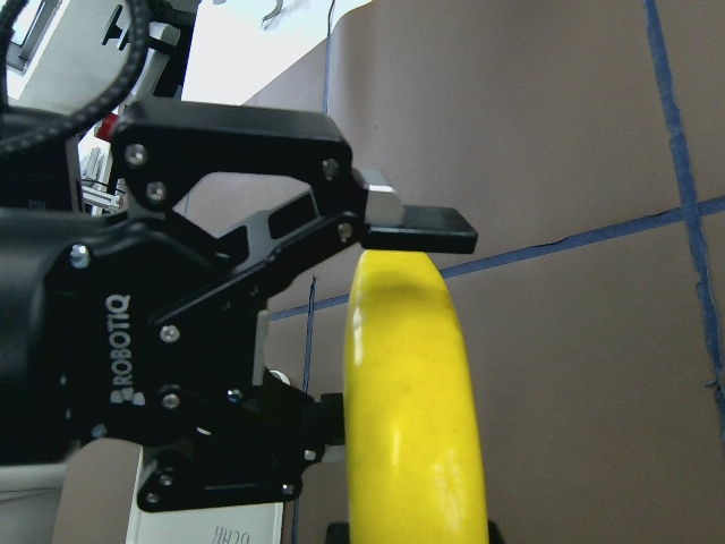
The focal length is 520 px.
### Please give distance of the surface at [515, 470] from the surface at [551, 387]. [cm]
6.6cm or so.

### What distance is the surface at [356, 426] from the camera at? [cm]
Depth: 13.7cm.

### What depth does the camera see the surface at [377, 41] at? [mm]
Somewhere near 650mm.

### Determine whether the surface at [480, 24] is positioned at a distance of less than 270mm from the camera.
no

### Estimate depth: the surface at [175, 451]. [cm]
It's roughly 17.1cm from the lens.

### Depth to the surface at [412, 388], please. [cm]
13.6cm or so.

